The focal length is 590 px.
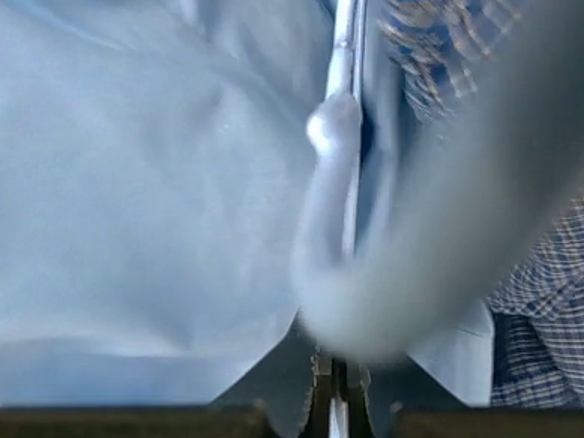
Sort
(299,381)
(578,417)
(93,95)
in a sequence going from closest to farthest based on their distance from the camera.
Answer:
1. (578,417)
2. (299,381)
3. (93,95)

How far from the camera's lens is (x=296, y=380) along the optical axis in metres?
0.088

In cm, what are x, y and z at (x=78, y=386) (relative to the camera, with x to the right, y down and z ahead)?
(-6.2, 4.9, 17.7)

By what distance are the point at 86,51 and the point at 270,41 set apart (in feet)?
0.227

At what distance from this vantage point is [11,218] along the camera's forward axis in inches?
6.78

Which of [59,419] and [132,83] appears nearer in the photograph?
[59,419]

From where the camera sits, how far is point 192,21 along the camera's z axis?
21.0 cm

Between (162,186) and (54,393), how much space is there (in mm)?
71

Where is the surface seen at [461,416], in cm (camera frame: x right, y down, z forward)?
(1.0, 1.1, 3.3)

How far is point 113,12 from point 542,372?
288 mm

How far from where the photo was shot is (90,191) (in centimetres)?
18.7

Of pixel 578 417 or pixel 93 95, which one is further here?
pixel 93 95

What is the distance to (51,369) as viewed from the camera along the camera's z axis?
173 millimetres

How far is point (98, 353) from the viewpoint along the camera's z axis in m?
0.180

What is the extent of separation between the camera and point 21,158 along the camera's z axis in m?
0.177

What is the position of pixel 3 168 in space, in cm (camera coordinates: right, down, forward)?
(-8.1, -1.4, 17.3)

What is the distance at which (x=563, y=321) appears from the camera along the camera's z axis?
310 millimetres

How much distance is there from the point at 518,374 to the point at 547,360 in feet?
0.061

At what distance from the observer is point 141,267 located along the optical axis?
0.635 ft

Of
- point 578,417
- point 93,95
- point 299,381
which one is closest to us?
point 578,417

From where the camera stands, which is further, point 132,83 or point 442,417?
point 132,83
